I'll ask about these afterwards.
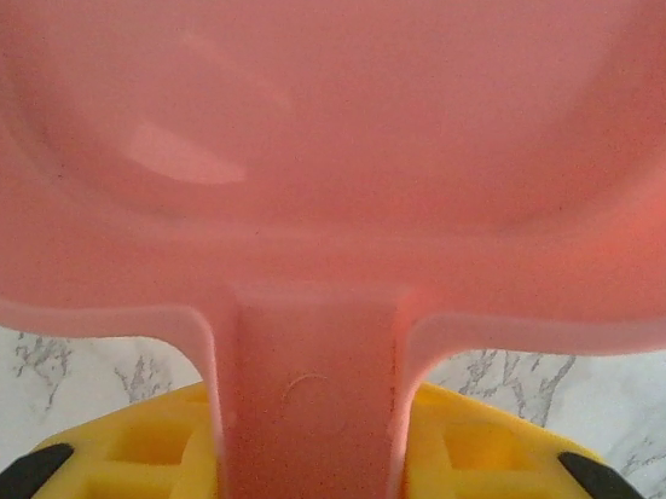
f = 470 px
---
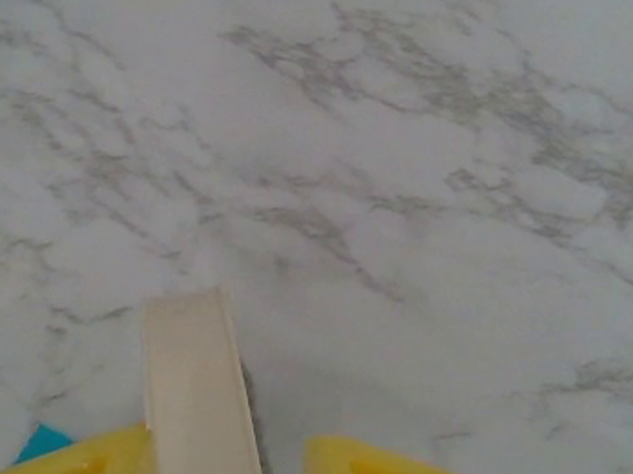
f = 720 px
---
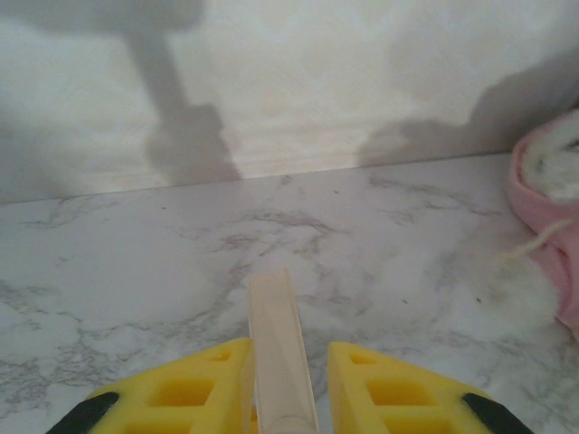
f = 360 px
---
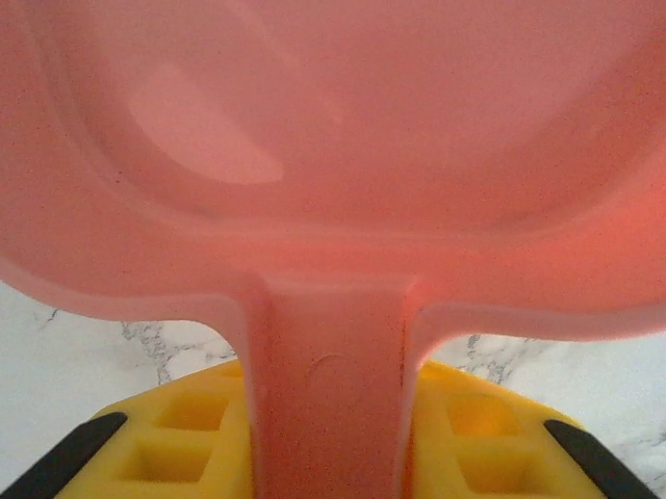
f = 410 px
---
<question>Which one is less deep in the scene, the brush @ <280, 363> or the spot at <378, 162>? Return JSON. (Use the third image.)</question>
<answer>{"estimate": "brush @ <280, 363>"}</answer>
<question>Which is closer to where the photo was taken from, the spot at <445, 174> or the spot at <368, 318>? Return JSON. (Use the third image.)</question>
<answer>{"estimate": "spot at <368, 318>"}</answer>
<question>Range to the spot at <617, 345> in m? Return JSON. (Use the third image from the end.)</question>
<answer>{"estimate_m": 0.287}</answer>
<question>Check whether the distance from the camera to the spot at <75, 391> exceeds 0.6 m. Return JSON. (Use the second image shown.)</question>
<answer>{"estimate": false}</answer>
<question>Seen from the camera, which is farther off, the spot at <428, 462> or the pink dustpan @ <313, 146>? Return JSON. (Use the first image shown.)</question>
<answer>{"estimate": "pink dustpan @ <313, 146>"}</answer>
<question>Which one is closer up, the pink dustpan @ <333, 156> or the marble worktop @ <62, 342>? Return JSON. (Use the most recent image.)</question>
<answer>{"estimate": "pink dustpan"}</answer>
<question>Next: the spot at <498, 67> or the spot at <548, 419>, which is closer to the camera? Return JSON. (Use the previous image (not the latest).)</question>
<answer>{"estimate": "spot at <548, 419>"}</answer>
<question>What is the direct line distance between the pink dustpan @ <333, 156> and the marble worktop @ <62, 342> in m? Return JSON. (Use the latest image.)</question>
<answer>{"estimate_m": 0.109}</answer>
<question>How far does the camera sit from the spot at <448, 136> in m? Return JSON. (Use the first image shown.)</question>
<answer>{"estimate_m": 0.085}</answer>
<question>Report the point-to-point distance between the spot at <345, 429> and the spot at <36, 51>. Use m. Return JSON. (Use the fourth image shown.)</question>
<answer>{"estimate_m": 0.092}</answer>
